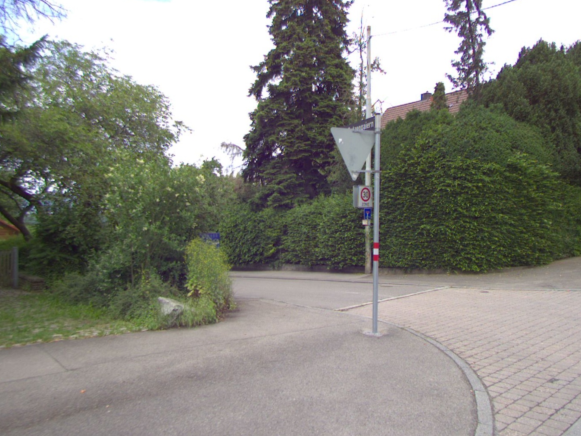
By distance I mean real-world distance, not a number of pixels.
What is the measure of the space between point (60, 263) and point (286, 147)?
11.7 metres

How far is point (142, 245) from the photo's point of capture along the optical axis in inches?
293

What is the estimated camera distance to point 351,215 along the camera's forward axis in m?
17.4

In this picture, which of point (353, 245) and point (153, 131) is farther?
point (353, 245)

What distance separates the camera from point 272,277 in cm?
1893

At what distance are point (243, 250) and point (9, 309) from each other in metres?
14.5

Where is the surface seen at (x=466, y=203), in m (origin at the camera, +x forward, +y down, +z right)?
(14.54, -0.48, 5.90)

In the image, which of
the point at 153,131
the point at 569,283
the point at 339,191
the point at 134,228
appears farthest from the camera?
the point at 339,191

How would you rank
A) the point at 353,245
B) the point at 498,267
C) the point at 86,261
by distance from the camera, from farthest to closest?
the point at 353,245
the point at 498,267
the point at 86,261

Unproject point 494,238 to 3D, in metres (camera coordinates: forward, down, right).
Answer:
(14.63, 0.68, 6.90)

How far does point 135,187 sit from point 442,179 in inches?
418

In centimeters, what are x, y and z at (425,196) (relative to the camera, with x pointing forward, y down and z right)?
(1526, -73, 477)

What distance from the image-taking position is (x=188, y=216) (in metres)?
8.04

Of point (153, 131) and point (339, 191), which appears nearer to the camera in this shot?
point (153, 131)

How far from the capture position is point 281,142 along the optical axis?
2154cm

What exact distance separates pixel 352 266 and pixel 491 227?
18.3 feet

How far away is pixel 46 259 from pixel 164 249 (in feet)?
25.8

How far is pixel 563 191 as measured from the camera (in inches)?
629

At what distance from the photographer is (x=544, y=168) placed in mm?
15011

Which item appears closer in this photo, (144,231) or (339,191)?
(144,231)

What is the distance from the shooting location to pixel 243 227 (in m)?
22.7

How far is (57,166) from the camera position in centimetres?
1255

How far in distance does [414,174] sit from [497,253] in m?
3.77
